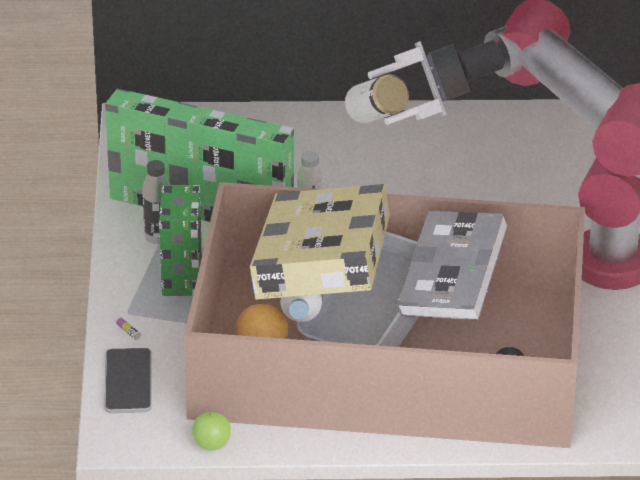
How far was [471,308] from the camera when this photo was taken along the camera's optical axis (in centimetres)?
425.0

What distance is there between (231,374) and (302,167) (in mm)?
560

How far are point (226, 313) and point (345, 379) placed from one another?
1.183 ft

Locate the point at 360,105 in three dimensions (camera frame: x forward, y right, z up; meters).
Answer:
(4.576, 0.068, 0.225)

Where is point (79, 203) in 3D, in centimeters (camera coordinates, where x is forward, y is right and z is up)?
(585.0, -51.4, 7.8)

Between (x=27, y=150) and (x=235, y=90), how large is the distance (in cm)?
114.5

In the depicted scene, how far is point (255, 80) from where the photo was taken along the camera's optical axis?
16.270ft

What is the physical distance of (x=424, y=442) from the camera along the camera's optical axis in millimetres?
4247

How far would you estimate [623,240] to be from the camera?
14.845 feet

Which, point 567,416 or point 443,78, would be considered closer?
point 567,416

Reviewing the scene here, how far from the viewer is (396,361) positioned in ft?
13.68

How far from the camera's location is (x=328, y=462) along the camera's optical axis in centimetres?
420.8

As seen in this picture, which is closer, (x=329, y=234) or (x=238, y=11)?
(x=329, y=234)

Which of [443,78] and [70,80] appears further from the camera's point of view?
[70,80]

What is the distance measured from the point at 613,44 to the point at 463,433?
996 mm

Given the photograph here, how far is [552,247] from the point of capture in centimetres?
449.5

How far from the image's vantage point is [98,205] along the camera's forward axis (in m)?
4.73
